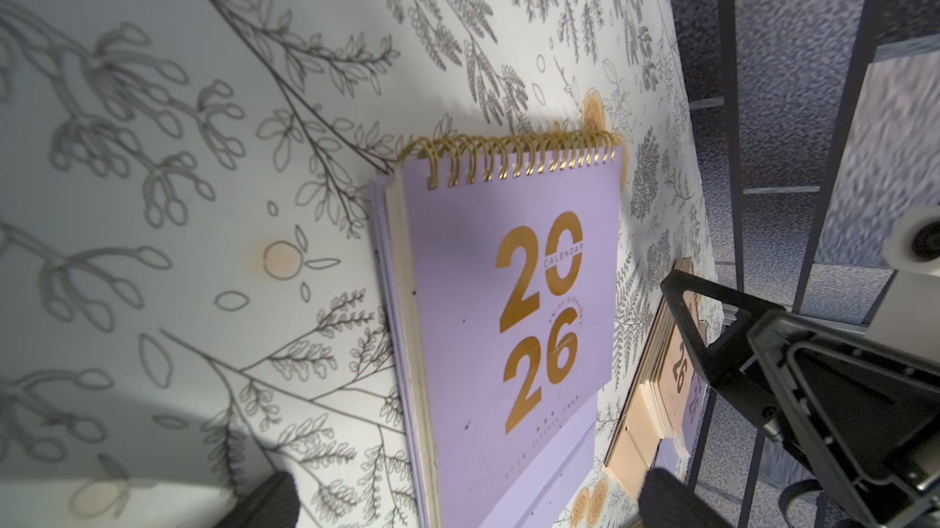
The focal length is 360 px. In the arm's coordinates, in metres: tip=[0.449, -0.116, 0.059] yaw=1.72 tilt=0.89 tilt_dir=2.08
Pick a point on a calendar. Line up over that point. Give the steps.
Calendar: at (501, 324)
Spot straight below the gripper: (380, 429)
Error right in the picture ≈ 0.046 m
Error up in the picture ≈ 0.028 m
Picture right, in the arm's axes = (cos(yaw), sin(yaw)) = (cos(1.72), sin(1.72)) = (-0.149, 0.989)
Picture up, in the arm's axes = (-sin(yaw), cos(yaw)) = (-0.989, -0.149)
Move = error right * picture right + error up * picture up = 0.046 * (-0.149, 0.989) + 0.028 * (-0.989, -0.149) = (-0.035, 0.041) m
New position = tip + move = (0.449, -0.116) + (-0.035, 0.041) = (0.414, -0.075) m
Length of the move = sqrt((-0.035)^2 + 0.041^2) = 0.054 m
Lined up already (within 0.02 m)? 0.054 >= 0.02, so no
